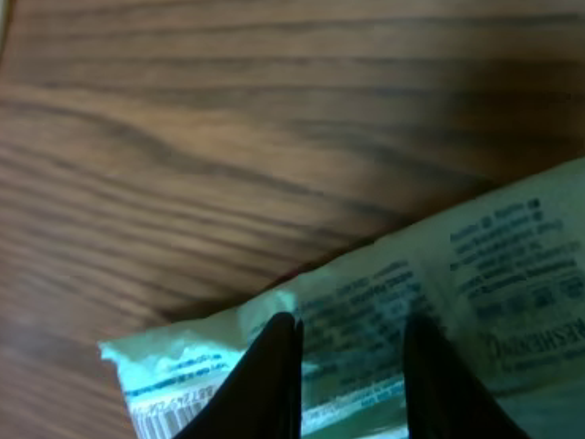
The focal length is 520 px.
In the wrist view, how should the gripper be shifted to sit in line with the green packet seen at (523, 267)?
1.2 inches to the right, 0.4 inches up
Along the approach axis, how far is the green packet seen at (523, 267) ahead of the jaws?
approximately 0.4 inches
